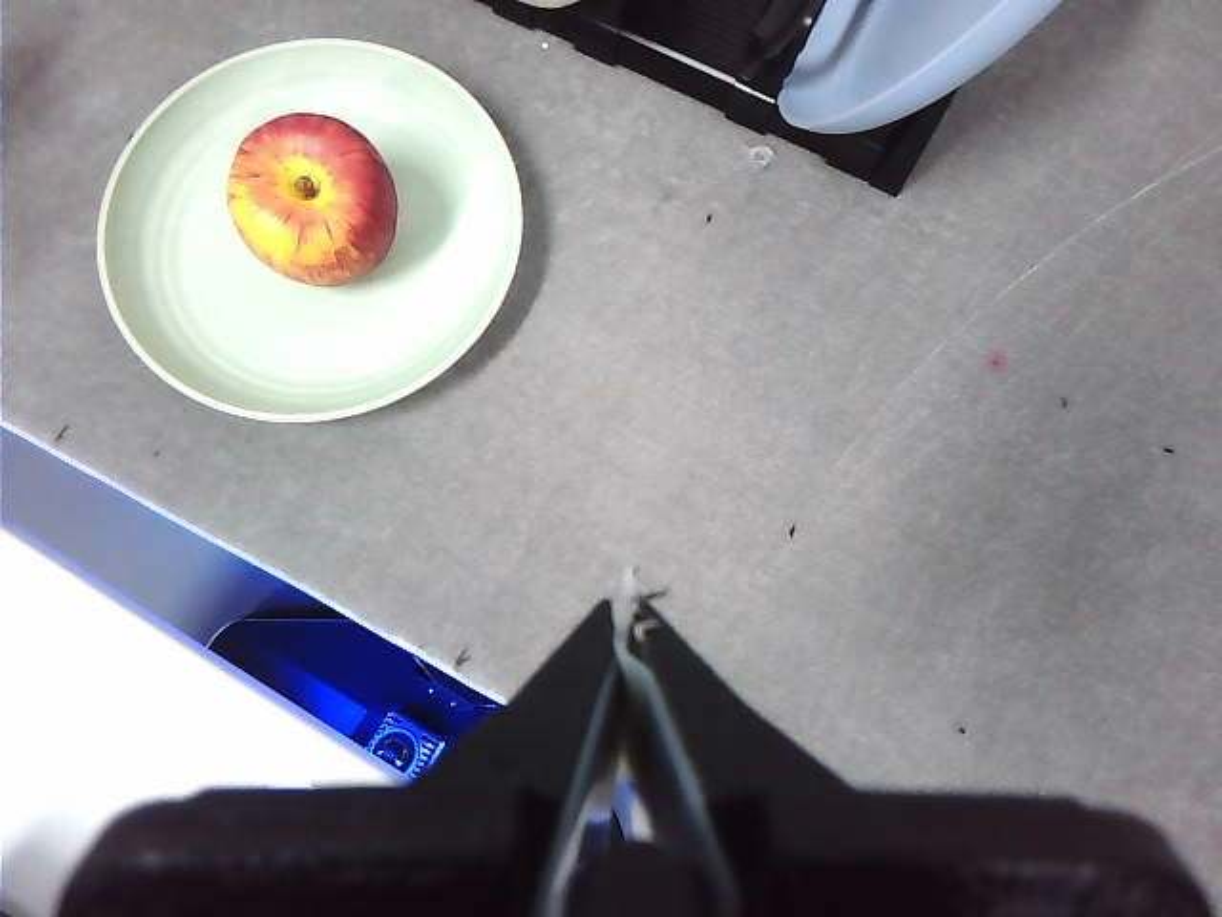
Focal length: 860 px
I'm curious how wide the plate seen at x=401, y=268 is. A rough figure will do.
8 inches
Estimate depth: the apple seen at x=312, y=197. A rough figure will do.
15 inches
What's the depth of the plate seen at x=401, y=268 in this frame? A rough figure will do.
17 inches
